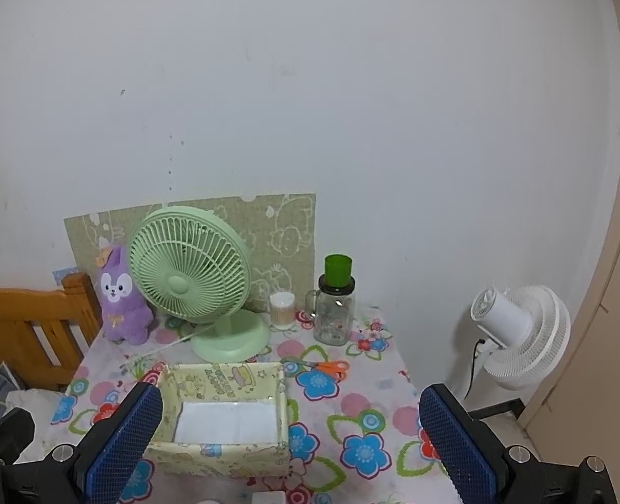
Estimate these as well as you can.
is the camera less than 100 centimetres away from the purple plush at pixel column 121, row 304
yes

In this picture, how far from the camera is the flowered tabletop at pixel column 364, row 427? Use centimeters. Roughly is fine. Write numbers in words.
forty-six centimetres

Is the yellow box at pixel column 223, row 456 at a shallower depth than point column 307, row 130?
yes

